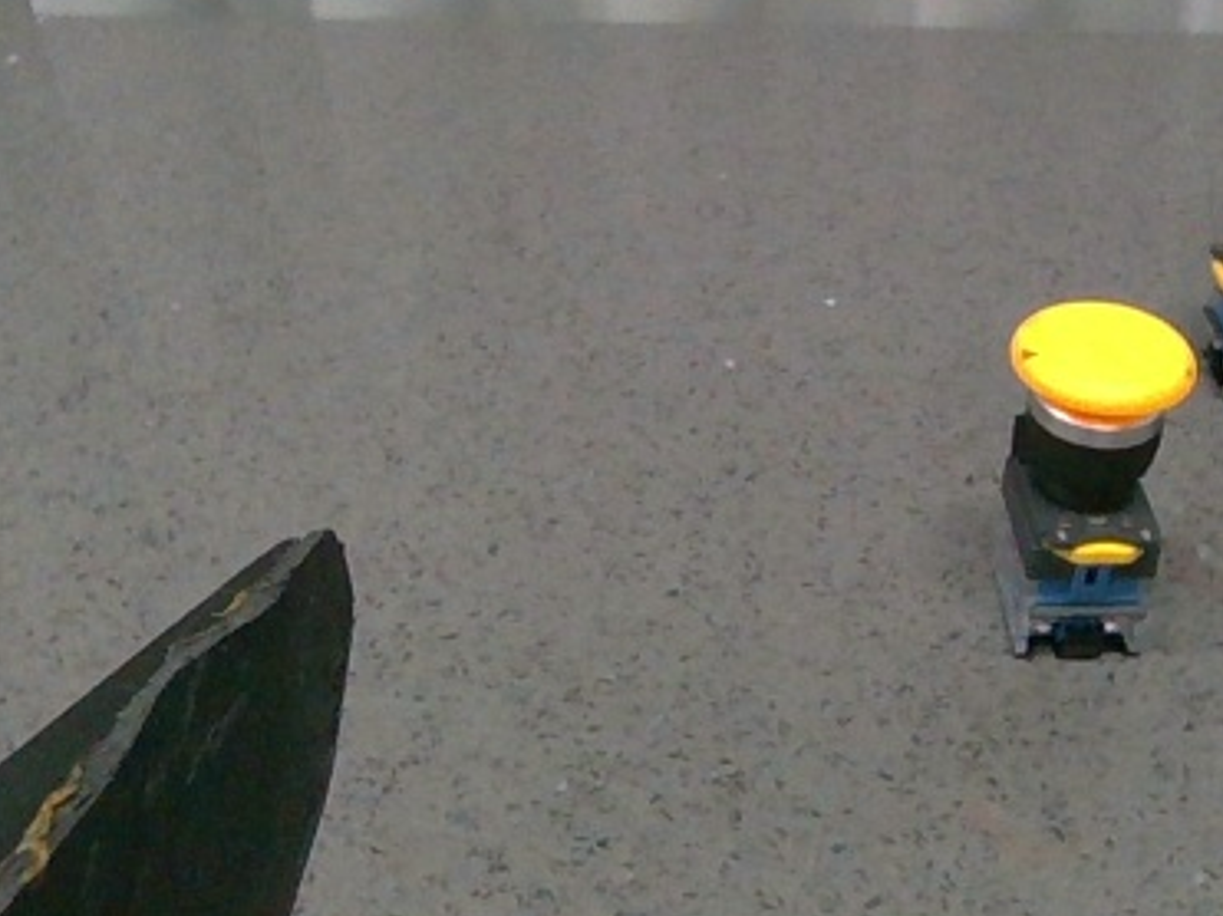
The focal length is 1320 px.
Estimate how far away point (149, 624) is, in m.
0.305
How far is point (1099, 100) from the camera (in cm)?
60.6
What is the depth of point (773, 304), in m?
0.438
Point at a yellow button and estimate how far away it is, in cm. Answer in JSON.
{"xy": [1105, 364], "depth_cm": 27.3}
